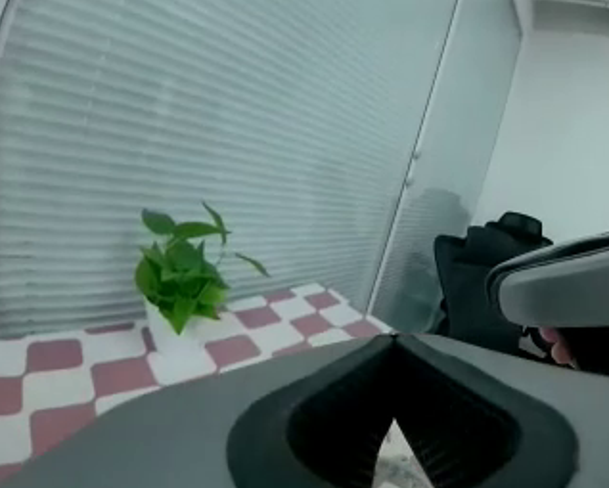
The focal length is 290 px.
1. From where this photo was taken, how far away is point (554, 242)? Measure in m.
Approx. 1.450 meters
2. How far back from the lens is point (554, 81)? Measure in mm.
Approx. 1291 millimeters
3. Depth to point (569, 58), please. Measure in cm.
Approx. 118.4 centimeters
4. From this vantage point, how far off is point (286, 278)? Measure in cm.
Approx. 79.9 centimeters
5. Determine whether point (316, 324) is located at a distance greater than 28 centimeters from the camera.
Yes
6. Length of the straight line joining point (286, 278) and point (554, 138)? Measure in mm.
Approx. 1937 millimeters
